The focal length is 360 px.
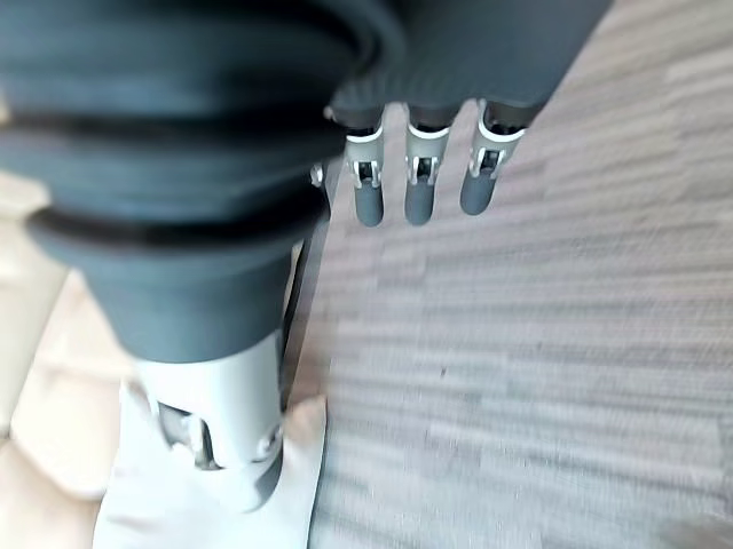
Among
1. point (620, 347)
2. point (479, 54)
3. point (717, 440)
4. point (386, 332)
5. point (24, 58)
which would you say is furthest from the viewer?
point (386, 332)

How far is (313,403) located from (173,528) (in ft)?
1.157

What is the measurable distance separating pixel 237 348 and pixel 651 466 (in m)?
0.649

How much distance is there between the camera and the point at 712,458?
1.506 ft

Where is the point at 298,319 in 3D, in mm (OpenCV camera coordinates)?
(-143, 78, 983)

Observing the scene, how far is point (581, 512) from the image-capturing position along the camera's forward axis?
20.51 inches

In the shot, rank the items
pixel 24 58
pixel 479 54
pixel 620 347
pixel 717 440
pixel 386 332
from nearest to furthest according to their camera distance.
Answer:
pixel 24 58 → pixel 479 54 → pixel 717 440 → pixel 620 347 → pixel 386 332

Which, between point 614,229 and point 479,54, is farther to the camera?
point 614,229

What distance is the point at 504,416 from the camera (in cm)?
61.9

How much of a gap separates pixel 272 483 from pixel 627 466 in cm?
60.1

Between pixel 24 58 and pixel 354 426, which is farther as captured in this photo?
pixel 354 426

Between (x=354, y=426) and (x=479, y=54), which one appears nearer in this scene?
(x=479, y=54)

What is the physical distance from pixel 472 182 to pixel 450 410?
0.601 m

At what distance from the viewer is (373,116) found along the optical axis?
10.6 centimetres

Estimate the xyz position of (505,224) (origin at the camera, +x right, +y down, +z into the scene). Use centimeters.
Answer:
(30.9, -13.2, 72.9)

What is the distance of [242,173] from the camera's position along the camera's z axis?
0.051 metres

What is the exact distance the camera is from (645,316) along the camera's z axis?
1.806 ft

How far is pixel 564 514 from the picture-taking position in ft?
1.743

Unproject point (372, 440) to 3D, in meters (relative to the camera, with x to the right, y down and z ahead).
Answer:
(0.045, 0.307, 0.743)

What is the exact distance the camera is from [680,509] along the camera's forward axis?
0.461 metres

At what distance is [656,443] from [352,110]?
2.097ft

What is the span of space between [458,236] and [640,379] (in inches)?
15.75

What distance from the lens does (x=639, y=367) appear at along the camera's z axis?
53.5 cm
